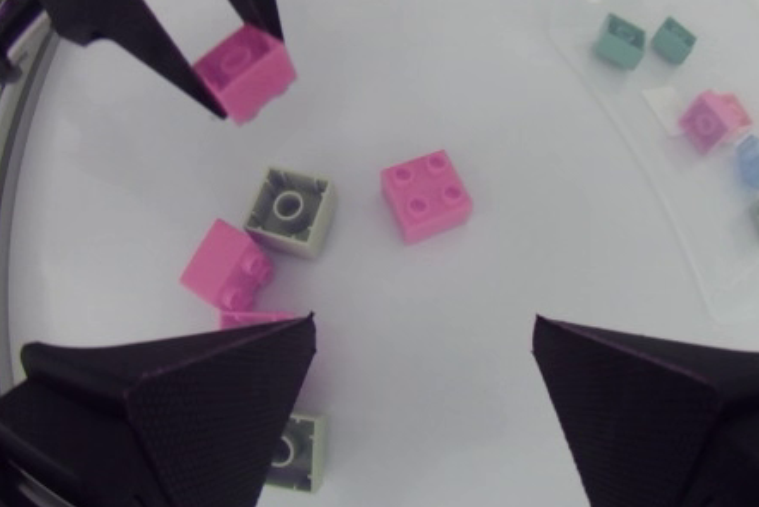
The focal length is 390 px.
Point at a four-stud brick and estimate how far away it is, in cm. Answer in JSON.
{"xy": [426, 195], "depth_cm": 16.8}
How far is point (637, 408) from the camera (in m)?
0.057
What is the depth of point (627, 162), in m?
0.209
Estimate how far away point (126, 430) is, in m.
0.031
